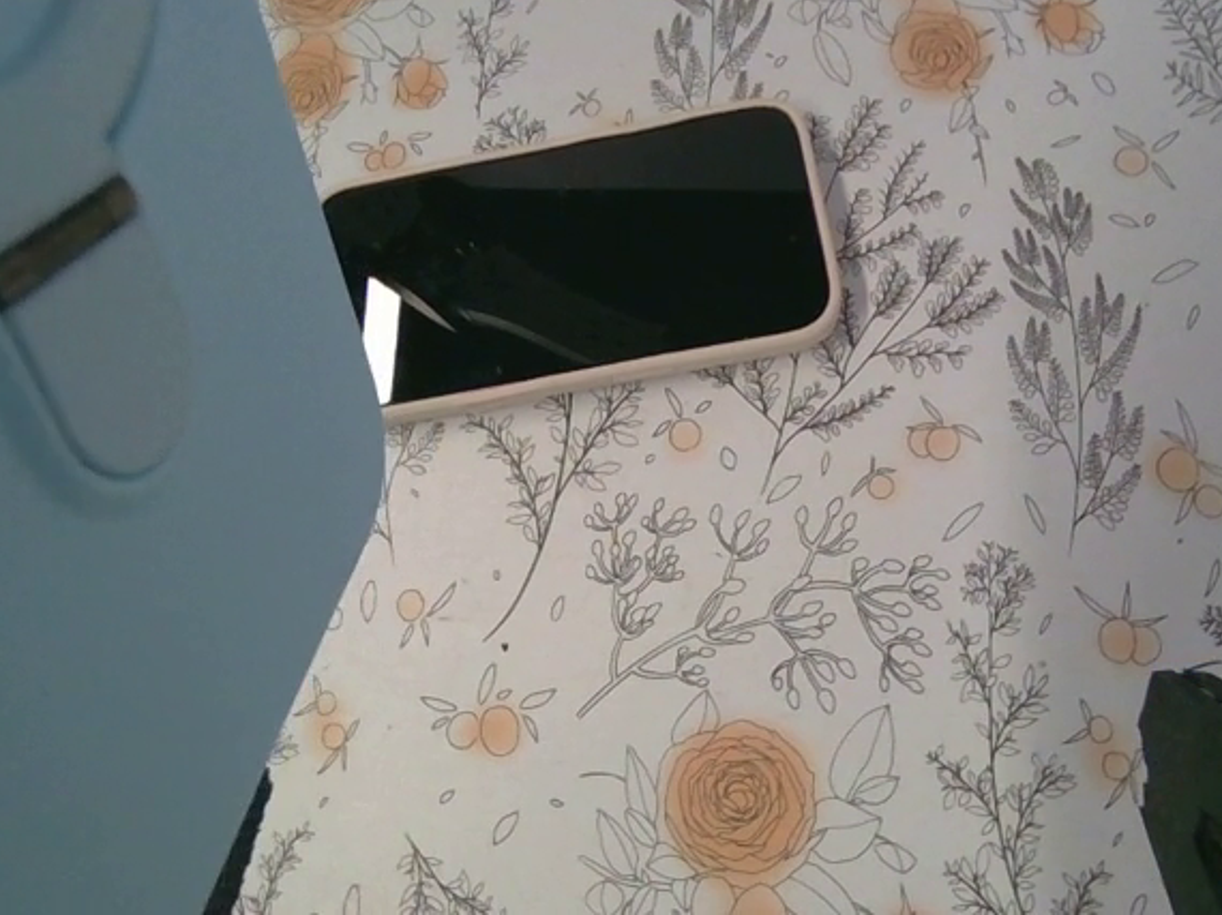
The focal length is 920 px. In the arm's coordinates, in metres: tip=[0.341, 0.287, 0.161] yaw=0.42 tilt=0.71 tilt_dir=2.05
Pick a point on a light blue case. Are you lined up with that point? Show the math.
Light blue case: at (82, 438)
Spot straight below the gripper: (744, 692)
Error right in the image ≈ -0.031 m
Error up in the image ≈ 0.019 m
Image right, in the arm's axes = (cos(yaw), sin(yaw)) = (cos(0.42), sin(0.42)) = (0.913, 0.408)
Image up, in the arm's axes = (-sin(yaw), cos(yaw)) = (-0.408, 0.913)
Move = error right · image right + error up · image up = -0.031 · (0.913, 0.408) + 0.019 · (-0.408, 0.913) = (-0.036, 0.005) m
New position = tip + move = (0.341, 0.287) + (-0.036, 0.005) = (0.305, 0.292) m
Length of the move = √((-0.036)² + 0.005²) = 0.036 m
Lined up (within 0.02 m)? 0.036 ≥ 0.02, so no
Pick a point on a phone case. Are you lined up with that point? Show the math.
Phone case: at (676, 363)
Spot straight below the gripper: (744, 692)
Error right in the image ≈ -0.018 m
Error up in the image ≈ 0.088 m
Image right, in the arm's axes = (cos(yaw), sin(yaw)) = (cos(0.42), sin(0.42)) = (0.913, 0.408)
Image up, in the arm's axes = (-sin(yaw), cos(yaw)) = (-0.408, 0.913)
Move = error right · image right + error up · image up = -0.018 · (0.913, 0.408) + 0.088 · (-0.408, 0.913) = (-0.052, 0.073) m
New position = tip + move = (0.341, 0.287) + (-0.052, 0.073) = (0.289, 0.360) m
Length of the move = √((-0.052)² + 0.073²) = 0.090 m
Lined up (within 0.02 m)? 0.090 ≥ 0.02, so no
